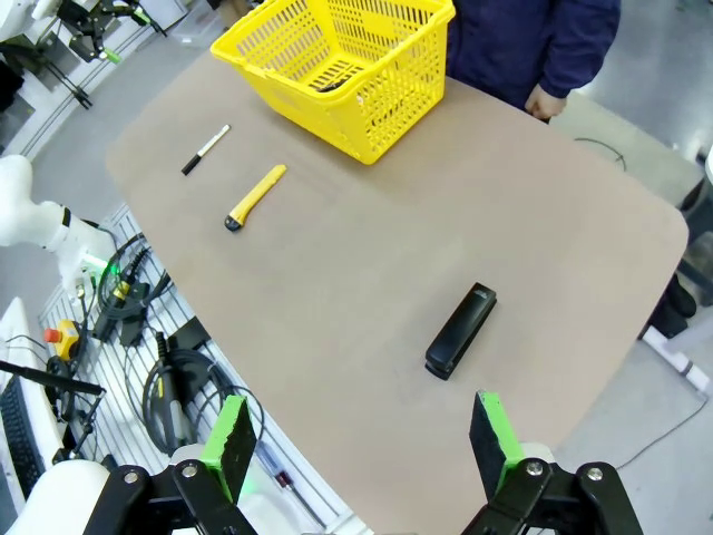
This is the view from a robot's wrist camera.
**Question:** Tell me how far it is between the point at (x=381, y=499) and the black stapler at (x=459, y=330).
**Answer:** 23.2 centimetres.

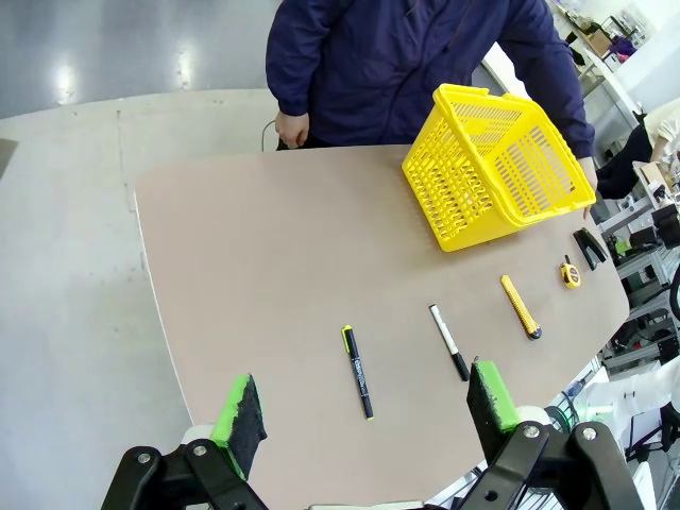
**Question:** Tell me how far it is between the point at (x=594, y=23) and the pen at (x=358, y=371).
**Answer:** 411.7 centimetres.

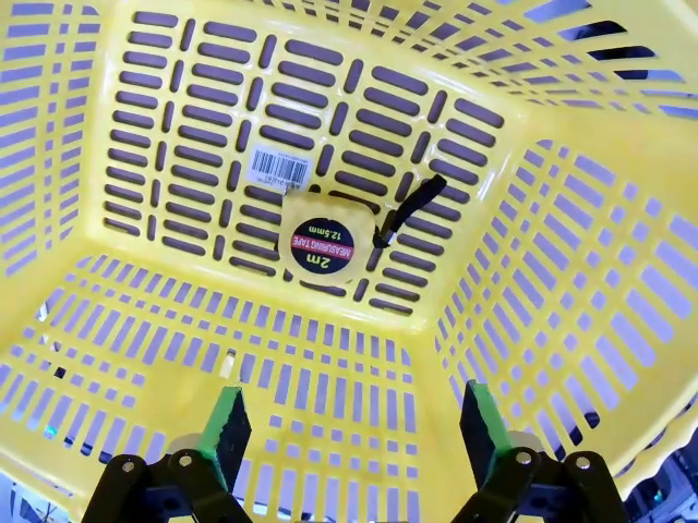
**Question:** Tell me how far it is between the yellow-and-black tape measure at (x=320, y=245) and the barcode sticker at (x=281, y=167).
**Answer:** 5.9 centimetres.

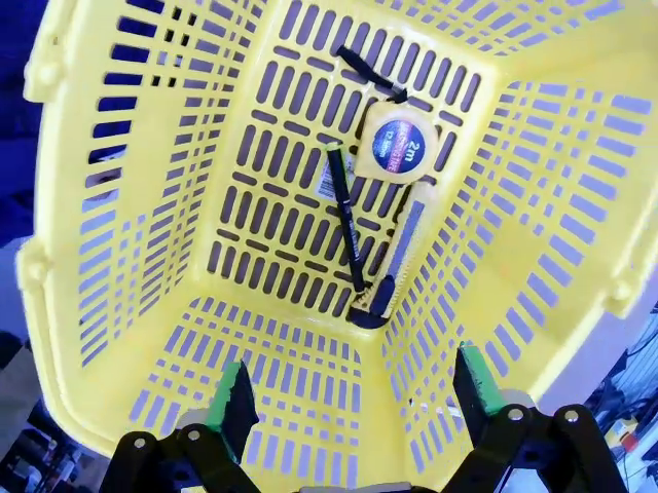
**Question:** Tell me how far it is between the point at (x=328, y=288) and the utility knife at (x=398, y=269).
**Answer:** 6.7 centimetres.

